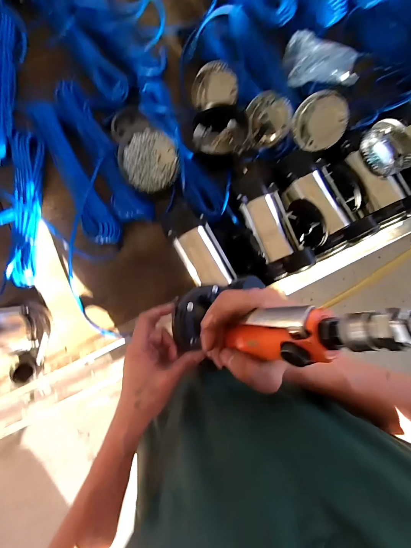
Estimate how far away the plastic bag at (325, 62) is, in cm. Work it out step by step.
Edge pixels: (283, 56), (358, 56)
True span ≈ 16.4 cm
Span in pixels = 358 − 283 = 75 px
Focal length ≈ 260 px
Distance from the camera = focal length × true span / span in pixels = 260 × 16.4 / 75 = 56.9 cm
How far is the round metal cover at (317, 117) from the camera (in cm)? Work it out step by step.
Edge pixels: (321, 90), (321, 151)
True span ≈ 12.8 cm
Span in pixels = 151 − 90 = 61 px
Distance from the camera = focal length × true span / span in pixels = 260 × 12.8 / 61 = 54.6 cm
